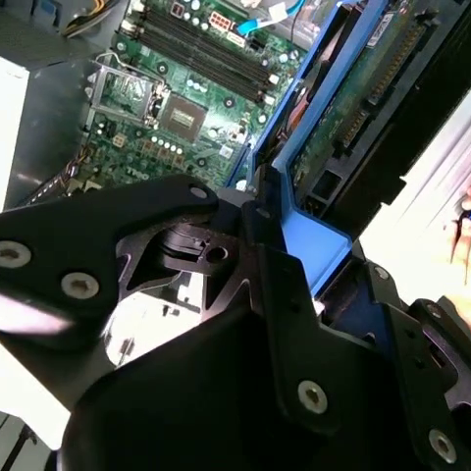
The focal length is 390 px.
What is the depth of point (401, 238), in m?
0.52
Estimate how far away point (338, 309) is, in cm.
13.1
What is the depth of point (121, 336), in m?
0.59
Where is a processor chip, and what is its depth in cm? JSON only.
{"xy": [183, 118], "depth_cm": 41.9}
